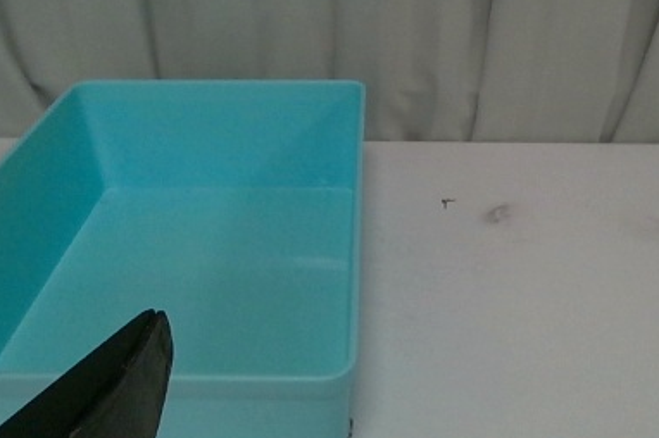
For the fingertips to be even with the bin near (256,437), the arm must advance 14 cm.
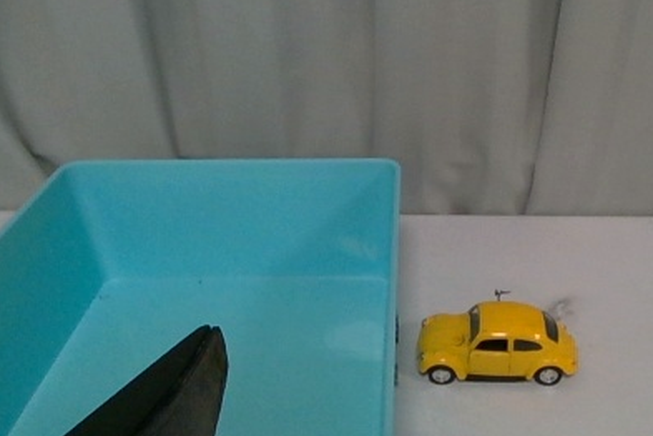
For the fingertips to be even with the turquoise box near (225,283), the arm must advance 33 cm.
